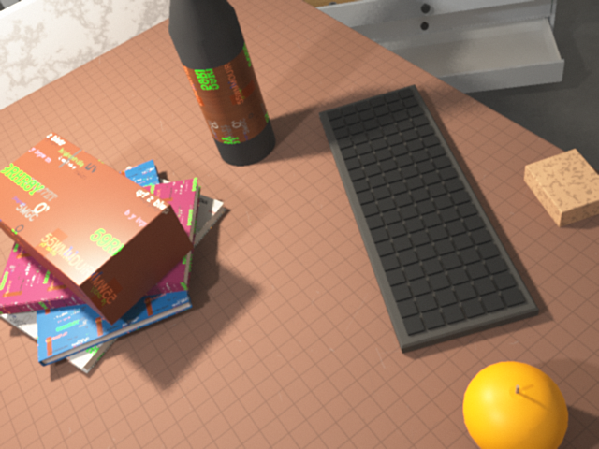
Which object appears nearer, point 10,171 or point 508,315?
point 508,315

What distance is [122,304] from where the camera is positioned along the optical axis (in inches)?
24.18

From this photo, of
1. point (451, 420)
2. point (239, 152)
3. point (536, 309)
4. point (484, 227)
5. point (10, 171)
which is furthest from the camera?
point (239, 152)

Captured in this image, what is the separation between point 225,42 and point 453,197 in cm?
29.4

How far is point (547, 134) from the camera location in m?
1.970

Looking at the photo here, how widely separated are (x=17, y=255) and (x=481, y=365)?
1.705 feet

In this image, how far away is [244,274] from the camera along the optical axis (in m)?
0.673

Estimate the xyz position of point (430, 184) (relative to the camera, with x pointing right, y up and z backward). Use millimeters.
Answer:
(145, 44, -680)

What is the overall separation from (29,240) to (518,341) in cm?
47.9

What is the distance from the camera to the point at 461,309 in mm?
576

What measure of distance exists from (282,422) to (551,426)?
22.9 centimetres

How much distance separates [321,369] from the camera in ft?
1.910

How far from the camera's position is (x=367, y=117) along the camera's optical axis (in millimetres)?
770

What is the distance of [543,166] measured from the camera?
652 mm

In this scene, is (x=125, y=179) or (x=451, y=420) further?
(x=125, y=179)

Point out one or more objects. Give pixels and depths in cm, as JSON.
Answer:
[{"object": "box", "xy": [90, 225], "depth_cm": 61.1}, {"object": "keyboard", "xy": [422, 223], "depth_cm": 65.0}]

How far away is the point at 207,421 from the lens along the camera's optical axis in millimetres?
572

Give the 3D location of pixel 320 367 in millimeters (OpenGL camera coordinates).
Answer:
(20, -135, -584)
